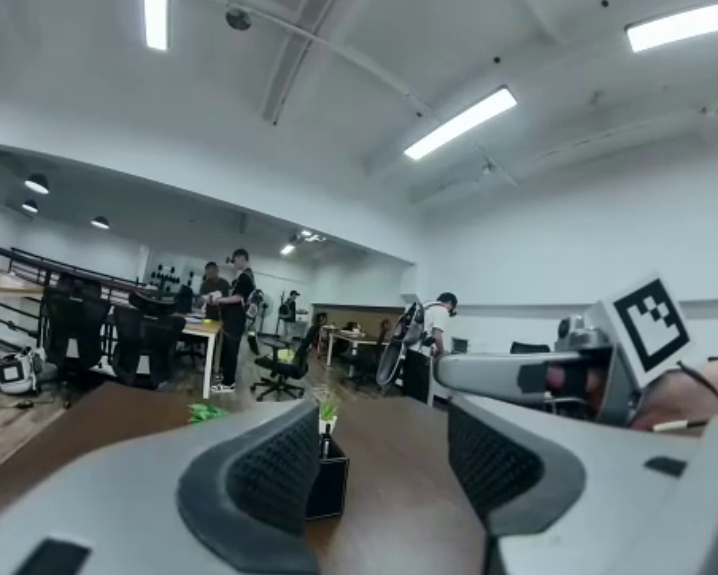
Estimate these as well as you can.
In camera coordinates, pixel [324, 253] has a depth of 20.1 feet.
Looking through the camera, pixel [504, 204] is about 9.3 feet away.
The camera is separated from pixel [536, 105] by 5.4 feet.
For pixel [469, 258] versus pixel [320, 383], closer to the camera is pixel [469, 258].
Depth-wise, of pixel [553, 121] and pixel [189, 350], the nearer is pixel [553, 121].
